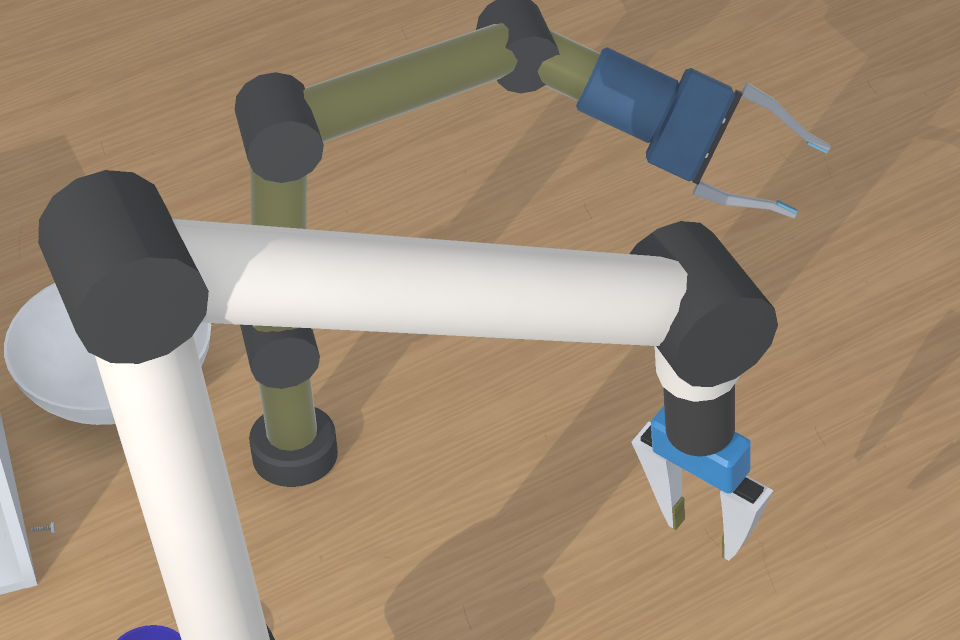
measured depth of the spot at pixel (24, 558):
1.68 metres
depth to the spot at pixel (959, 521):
1.74 metres
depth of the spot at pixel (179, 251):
1.07 metres
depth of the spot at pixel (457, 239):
2.03 metres
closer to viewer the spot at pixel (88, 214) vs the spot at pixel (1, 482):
The spot at pixel (88, 214)
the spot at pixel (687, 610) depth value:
1.67 metres
